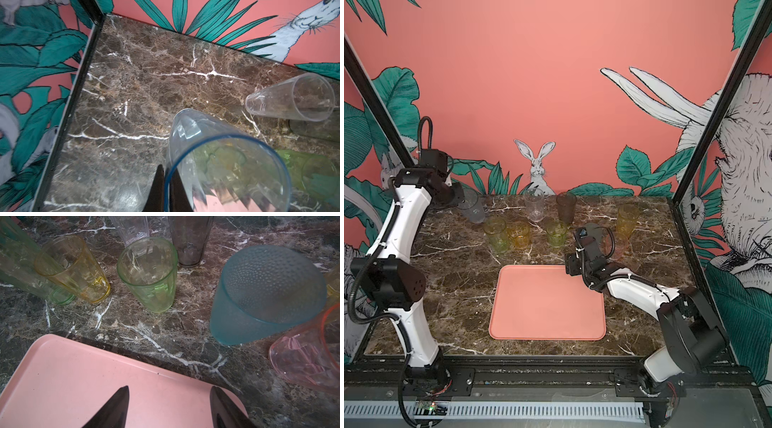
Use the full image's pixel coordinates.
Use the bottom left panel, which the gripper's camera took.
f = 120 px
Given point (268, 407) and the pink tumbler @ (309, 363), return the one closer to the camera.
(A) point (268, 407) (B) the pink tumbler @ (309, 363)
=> B
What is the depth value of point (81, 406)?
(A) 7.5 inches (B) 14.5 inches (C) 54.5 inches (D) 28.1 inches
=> A
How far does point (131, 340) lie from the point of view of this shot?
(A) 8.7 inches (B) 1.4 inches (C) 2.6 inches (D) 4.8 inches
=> A
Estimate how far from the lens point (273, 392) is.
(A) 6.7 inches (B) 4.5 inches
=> A
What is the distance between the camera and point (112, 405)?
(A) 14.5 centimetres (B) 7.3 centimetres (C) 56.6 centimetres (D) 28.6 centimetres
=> B
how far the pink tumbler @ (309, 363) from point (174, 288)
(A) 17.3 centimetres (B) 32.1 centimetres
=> A
